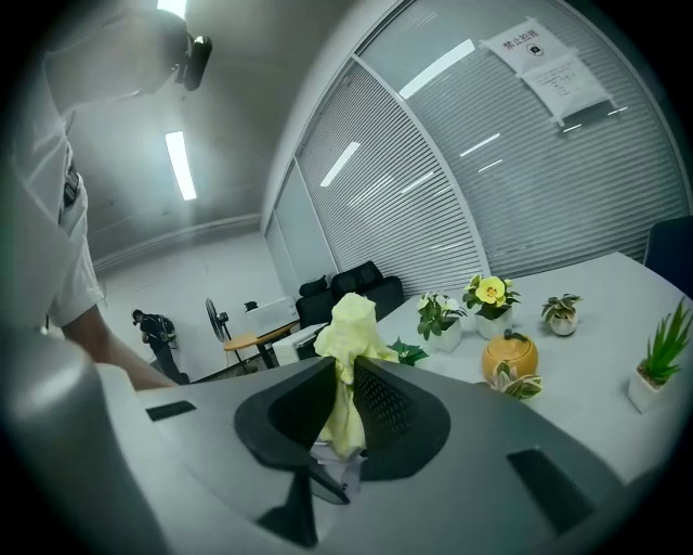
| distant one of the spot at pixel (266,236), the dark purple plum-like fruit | Dark purple plum-like fruit not found |
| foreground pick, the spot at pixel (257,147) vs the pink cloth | No pink cloth in view |
